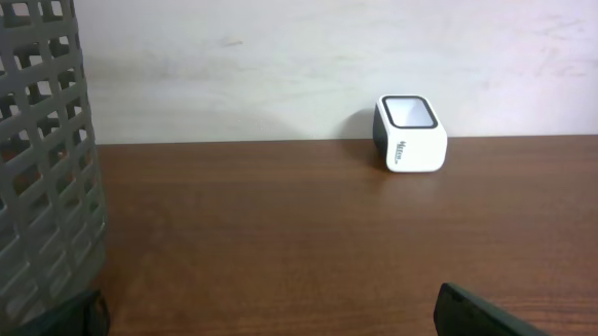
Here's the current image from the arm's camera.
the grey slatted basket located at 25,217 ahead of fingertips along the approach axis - 11.7 centimetres
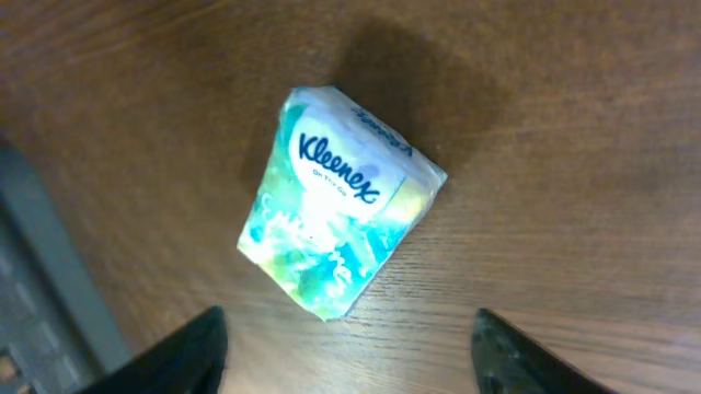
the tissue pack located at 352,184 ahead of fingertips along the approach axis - 2.8 centimetres
